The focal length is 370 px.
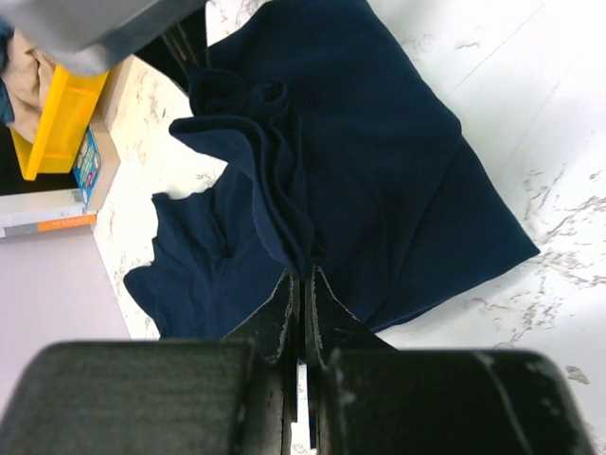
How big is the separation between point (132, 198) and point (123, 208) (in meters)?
0.04

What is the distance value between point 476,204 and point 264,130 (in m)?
0.12

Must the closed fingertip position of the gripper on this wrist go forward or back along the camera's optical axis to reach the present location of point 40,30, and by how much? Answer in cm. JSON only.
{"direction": "back", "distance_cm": 8.8}

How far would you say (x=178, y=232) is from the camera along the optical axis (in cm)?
40.8

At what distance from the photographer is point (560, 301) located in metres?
0.20

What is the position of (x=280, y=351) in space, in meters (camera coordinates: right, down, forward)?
(-0.005, 0.023, 0.071)

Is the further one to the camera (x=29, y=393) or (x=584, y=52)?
(x=584, y=52)

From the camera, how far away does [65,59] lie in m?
0.07

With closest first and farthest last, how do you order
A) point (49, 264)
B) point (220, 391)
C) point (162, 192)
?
point (220, 391), point (162, 192), point (49, 264)

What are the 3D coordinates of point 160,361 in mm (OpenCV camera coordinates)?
(-13, 12, 33)

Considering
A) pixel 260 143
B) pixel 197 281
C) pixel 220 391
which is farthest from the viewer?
pixel 197 281

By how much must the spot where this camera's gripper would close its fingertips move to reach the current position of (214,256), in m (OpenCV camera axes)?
(-0.095, 0.009, 0.232)

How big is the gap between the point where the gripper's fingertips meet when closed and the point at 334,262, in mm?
46

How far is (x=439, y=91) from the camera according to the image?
0.23m

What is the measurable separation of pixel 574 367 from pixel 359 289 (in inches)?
4.80

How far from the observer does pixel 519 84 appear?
7.76 inches

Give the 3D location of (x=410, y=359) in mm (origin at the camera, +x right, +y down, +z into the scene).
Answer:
(9, 12, 33)

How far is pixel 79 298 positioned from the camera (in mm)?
599

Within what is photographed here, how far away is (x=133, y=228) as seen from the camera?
54.6cm

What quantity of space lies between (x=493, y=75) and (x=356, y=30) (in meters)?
0.08

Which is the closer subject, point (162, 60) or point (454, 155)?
point (162, 60)

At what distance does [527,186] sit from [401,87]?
87 mm

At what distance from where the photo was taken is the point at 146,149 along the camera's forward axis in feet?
1.60

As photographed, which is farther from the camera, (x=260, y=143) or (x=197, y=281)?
(x=197, y=281)

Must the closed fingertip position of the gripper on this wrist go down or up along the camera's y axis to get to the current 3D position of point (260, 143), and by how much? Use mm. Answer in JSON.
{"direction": "up", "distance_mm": 54}

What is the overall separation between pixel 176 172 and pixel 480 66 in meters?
0.35

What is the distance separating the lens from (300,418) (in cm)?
9.2
